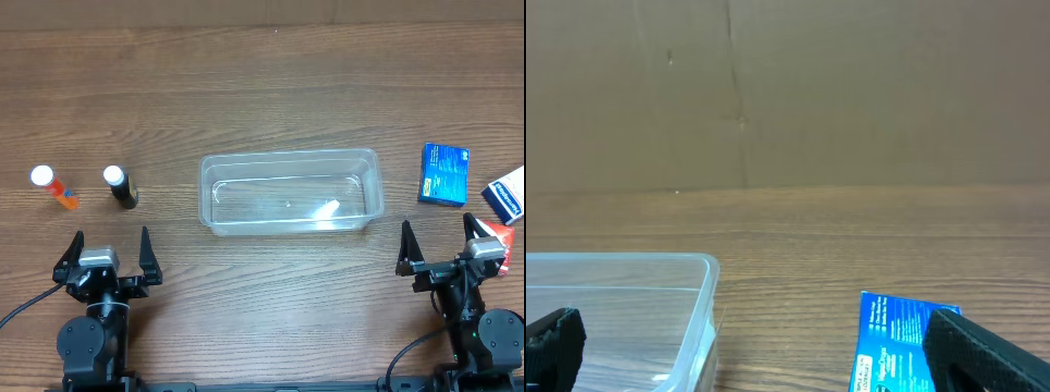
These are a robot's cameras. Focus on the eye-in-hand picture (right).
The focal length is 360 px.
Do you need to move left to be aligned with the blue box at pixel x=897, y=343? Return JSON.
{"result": false}
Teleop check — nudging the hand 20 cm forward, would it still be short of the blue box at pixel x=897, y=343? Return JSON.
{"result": false}
